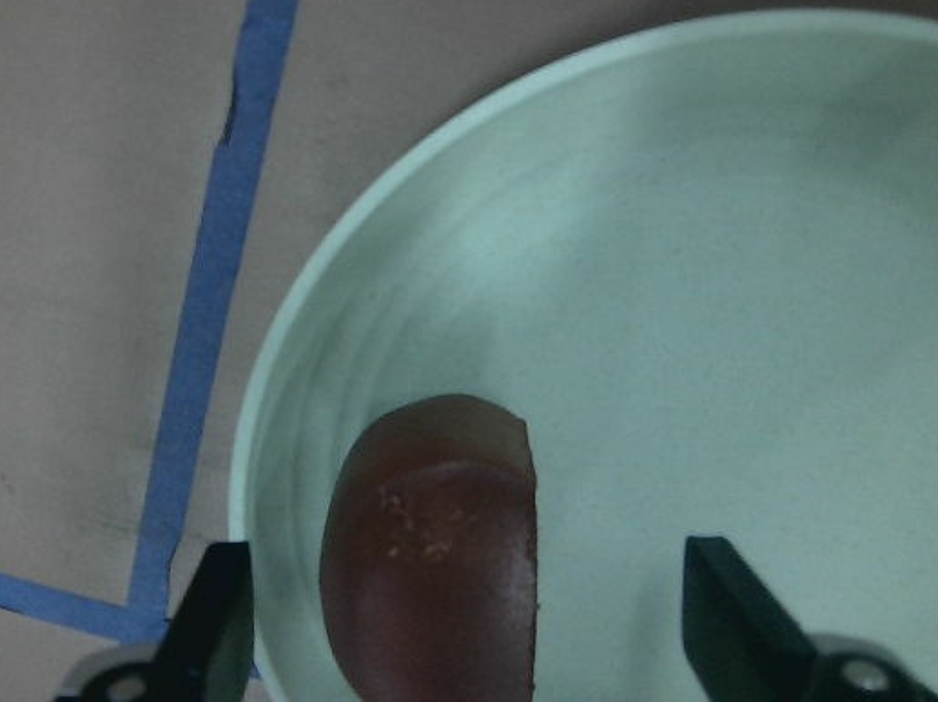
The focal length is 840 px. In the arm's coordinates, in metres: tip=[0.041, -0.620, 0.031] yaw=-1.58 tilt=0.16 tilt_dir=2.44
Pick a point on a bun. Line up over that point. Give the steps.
Bun: at (430, 548)
Where the gripper would land: (463, 570)
Gap right in the picture ~ -0.005 m
Gap up in the picture ~ 0.012 m
Picture right, in the arm's axes = (cos(yaw), sin(yaw)) = (cos(-1.58), sin(-1.58)) = (-0.009, -1.000)
Picture up, in the arm's axes = (-sin(yaw), cos(yaw)) = (1.000, -0.009)
Move = gap right * picture right + gap up * picture up = -0.005 * (-0.009, -1.000) + 0.012 * (1.000, -0.009) = (0.012, 0.005) m
New position = tip + move = (0.041, -0.620) + (0.012, 0.005) = (0.053, -0.615) m
Distance to move = sqrt(0.012**2 + 0.005**2) = 0.013 m
Lined up before moving (within 0.02 m)? 0.013 < 0.02, so yes
